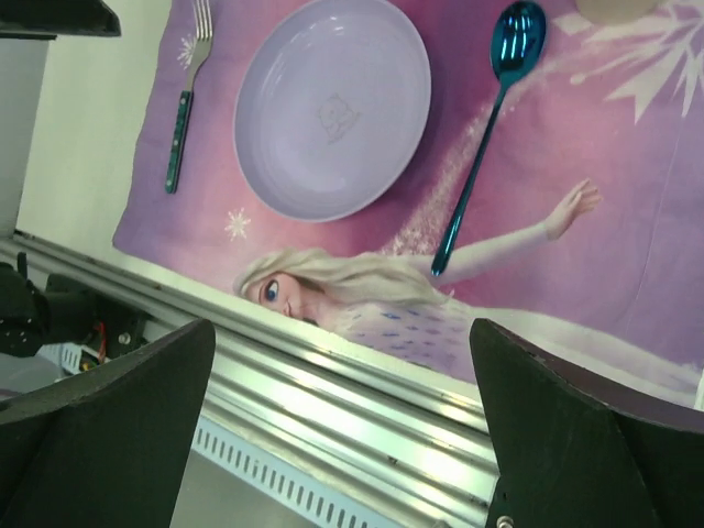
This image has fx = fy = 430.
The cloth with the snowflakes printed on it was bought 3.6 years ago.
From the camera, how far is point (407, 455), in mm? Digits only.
351

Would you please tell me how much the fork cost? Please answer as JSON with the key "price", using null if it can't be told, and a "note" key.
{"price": null, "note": "The photo does not show what the fork cost."}

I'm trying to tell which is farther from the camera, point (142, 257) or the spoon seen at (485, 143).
point (142, 257)

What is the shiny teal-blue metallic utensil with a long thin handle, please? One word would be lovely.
Spoon

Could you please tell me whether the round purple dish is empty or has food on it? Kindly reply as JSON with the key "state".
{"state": "empty"}

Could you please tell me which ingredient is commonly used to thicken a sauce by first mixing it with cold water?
Cornstarch (cornflour)

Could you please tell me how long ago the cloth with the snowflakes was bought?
The cloth was bought 3.6 years ago.

